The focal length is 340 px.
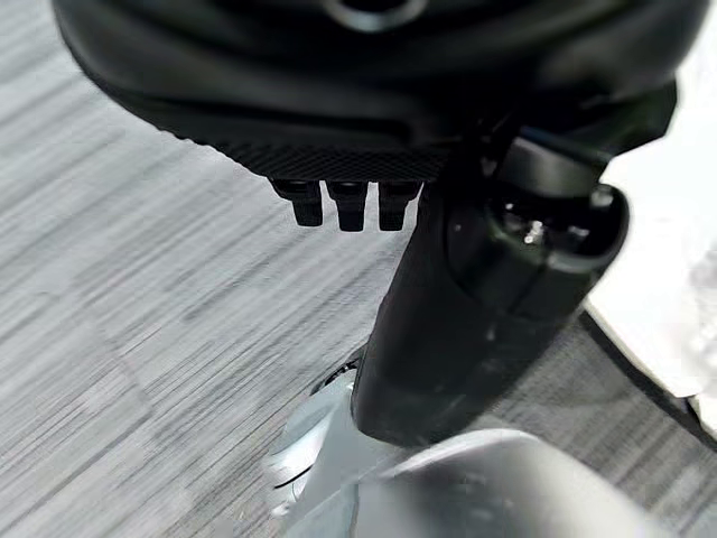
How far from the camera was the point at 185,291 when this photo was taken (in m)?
0.632

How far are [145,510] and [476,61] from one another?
2.411 feet

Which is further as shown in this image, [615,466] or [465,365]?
[615,466]

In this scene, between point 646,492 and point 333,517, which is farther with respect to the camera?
point 646,492

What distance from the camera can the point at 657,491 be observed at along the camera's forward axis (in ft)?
1.818

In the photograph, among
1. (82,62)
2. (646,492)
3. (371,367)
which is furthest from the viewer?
(646,492)

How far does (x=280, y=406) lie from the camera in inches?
22.95

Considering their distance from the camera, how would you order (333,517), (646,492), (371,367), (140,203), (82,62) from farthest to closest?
(140,203) → (646,492) → (333,517) → (371,367) → (82,62)

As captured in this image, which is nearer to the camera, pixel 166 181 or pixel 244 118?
pixel 244 118

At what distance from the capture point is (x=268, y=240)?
0.663 m

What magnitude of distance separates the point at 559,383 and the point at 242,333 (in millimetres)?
570

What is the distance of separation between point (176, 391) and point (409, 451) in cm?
59.7

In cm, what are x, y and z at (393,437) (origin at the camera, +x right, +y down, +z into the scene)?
(0.6, 5.1, 11.3)

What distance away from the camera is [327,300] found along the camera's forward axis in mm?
633

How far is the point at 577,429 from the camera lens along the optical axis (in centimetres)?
57.8

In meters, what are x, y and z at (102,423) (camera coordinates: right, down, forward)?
(-0.463, 0.234, 0.572)

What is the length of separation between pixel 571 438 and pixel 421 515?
595 millimetres

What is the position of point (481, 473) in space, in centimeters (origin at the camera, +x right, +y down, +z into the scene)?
(3.6, 6.4, 11.6)

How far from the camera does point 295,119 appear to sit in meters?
0.061

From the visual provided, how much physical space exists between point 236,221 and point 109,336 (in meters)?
0.305

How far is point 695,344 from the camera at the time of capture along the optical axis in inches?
9.83

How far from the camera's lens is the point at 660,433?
578 mm

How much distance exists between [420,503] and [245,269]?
1.982ft
